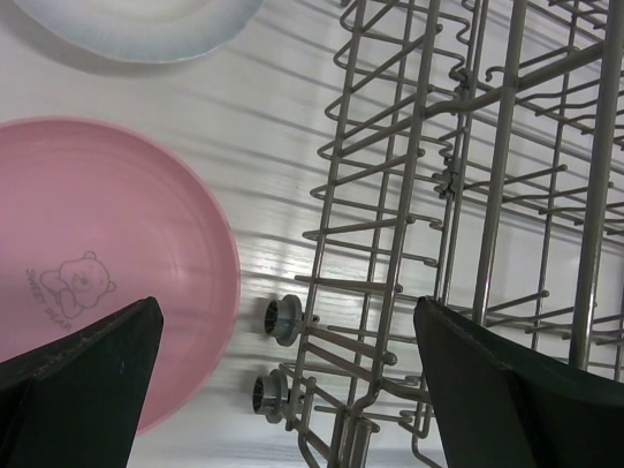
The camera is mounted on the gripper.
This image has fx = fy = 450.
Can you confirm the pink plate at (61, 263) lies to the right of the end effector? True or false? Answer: False.
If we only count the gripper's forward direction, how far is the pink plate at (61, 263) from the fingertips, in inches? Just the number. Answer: 3.7
